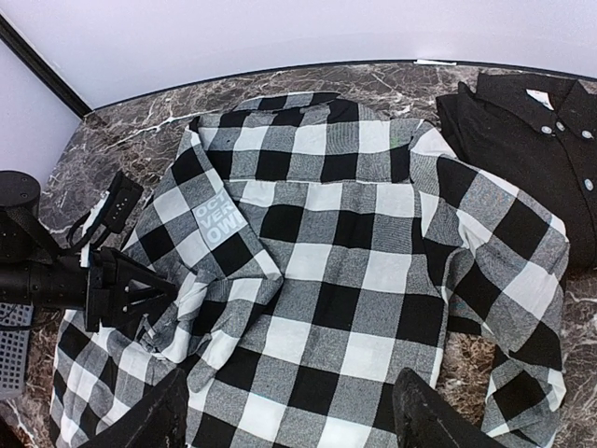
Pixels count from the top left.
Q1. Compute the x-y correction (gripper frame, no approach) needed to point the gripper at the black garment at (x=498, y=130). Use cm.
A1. 21.4 cm right and 5.8 cm up

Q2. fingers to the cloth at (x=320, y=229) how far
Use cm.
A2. 23.6 cm

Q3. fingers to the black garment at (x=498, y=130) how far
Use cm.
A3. 31.8 cm

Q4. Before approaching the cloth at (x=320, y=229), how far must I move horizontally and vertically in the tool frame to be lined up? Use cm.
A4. 2.9 cm right and 5.6 cm down

